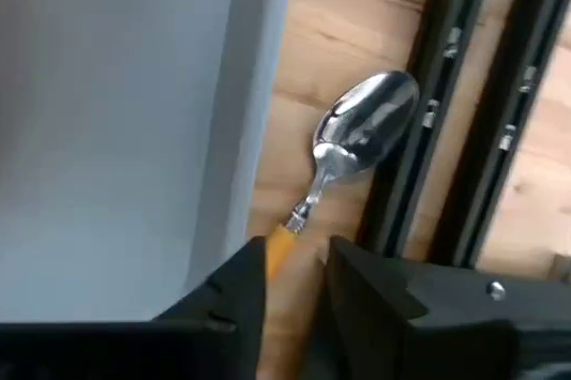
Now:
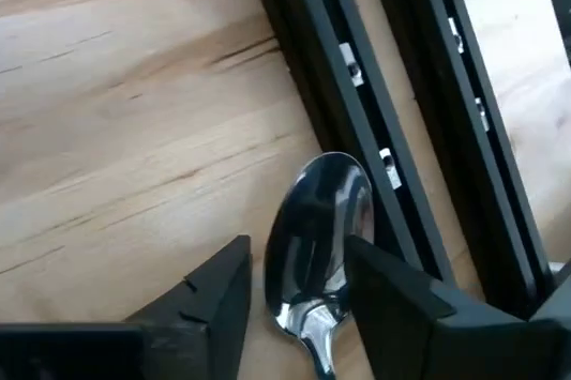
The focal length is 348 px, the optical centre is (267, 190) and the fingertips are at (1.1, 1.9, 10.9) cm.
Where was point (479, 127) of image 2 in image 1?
[497, 141]
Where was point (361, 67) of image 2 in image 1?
[456, 49]
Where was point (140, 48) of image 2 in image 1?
out of view
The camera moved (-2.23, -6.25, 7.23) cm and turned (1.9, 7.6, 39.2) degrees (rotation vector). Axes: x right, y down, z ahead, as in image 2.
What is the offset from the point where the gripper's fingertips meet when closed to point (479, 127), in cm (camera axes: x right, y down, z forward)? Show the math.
Same point in image 1: (497, 141)
Lens distortion: small
Corrected for the turn = (497, 141) rotated by (-1.9, -7.6, -39.2) degrees = (366, 45)
Parallax in x = 366 − 479 = -113 px
Pixels from centre = 366 − 267 = 99 px
Depth = (focal length × move right − pixels from centre × move ahead) / parallax = (348 × (-2.23) − 99 × 7.23) / (-113) = (-776.04 − 715.77) / (-113) = -1491.81 / (-113) = 13.2 cm
Right of the camera = (x − centre x) × depth / focal length = (479 − 267) × 13.2 / 348 = 8.0 cm
Down from the camera = (y − centre y) × depth / focal length = (127 − 190) × 13.2 / 348 = -2.4 cm
From the fingertips = (right, down, depth) − fingertips = (8.0, -2.4, 13.2) − (1.1, 1.9, 10.9) = (6.9, -4.3, 2.3) cm
Would closing now pinch that exact spot? no
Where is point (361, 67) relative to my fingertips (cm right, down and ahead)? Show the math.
Same point in image 1: (456, 49)
Lens distortion: small
Corrected for the turn = (456, 49) rotated by (-1.9, -7.6, -39.2) degrees = (283, -1)
Parallax in x = 283 − 361 = -78 px
Pixels from centre = 283 − 267 = 16 px
Depth = (focal length × move right − pixels from centre × move ahead) / parallax = (348 × (-2.23) − 16 × 7.23) / (-78) = (-776.04 − 115.68) / (-78) = -891.72 / (-78) = 11.4 cm
Right of the camera = (x − centre x) × depth / focal length = (361 − 267) × 11.4 / 348 = 3.1 cm
Down from the camera = (y − centre y) × depth / focal length = (67 − 190) × 11.4 / 348 = -4.0 cm
From the fingertips = (right, down, depth) − fingertips = (3.1, -4.0, 11.4) − (1.1, 1.9, 10.9) = (2.0, -5.9, 0.5) cm
Would closing now pinch that exact spot? no
